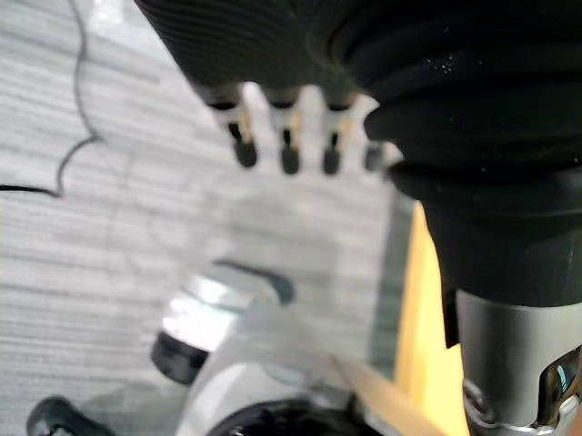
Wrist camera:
Q1. What's the distance between point x=485, y=292 and point x=36, y=104?
A. 0.39 m B. 0.68 m
A1. B.

Q2. When you look at this picture and think about how far things are from the camera, which would you say is nearer, point x=386, y=79 or point x=27, y=345?
A. point x=27, y=345 B. point x=386, y=79
A2. B.

Q3. camera to point x=67, y=364 distance pls
A. 0.89 m B. 0.47 m
A3. B.

Q4. Which has the larger distance to the camera, point x=36, y=104 or point x=517, y=317?
A. point x=517, y=317 B. point x=36, y=104
A4. B.

Q5. Could you estimate how far point x=485, y=292 is from the camera?
A. 0.07 m B. 0.12 m C. 0.04 m
A5. A.

Q6. In three-dimensional space, how far apart are point x=67, y=364 and point x=386, y=79?
A. 1.32 m B. 0.64 m
A6. B.

Q7. Estimate the distance that separates point x=22, y=297 and point x=517, y=317.
A. 0.33 m B. 1.29 m C. 2.55 m D. 0.65 m
A7. D.

Q8. Checking: how far is point x=22, y=297 from my camera right now?
A. 0.45 m B. 0.27 m C. 0.75 m D. 1.25 m
A8. A.

